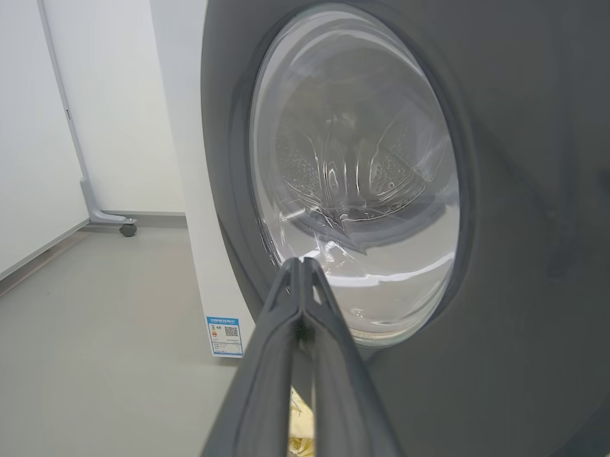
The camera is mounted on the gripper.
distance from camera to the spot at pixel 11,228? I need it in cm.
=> 88.1
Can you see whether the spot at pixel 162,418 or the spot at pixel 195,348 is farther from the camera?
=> spot at pixel 195,348
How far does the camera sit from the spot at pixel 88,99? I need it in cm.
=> 103.4
